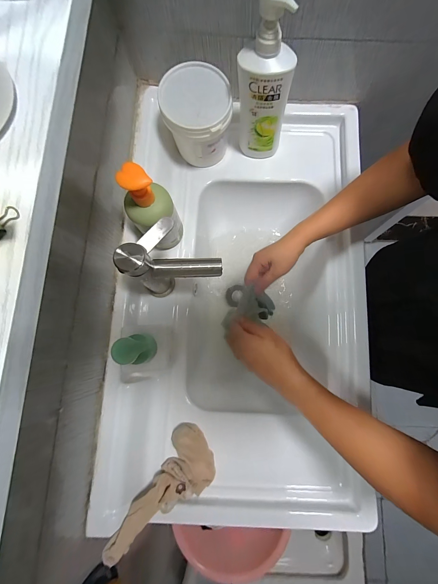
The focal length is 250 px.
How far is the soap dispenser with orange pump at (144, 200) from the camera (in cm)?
38.9
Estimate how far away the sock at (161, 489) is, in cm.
40.2
